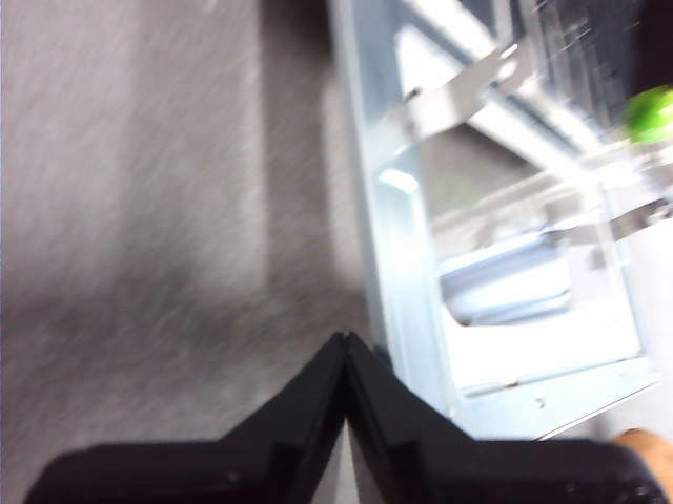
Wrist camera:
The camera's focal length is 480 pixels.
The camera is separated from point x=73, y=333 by 4.8 in.
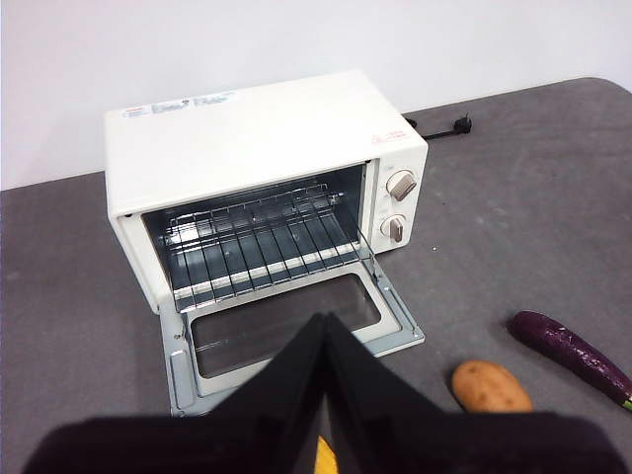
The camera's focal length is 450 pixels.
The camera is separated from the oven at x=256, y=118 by 22.1 in.
